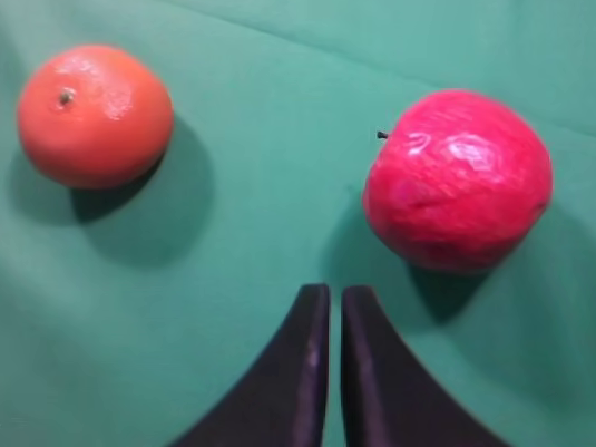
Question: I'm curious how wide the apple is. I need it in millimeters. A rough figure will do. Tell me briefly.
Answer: 75 millimetres wide.

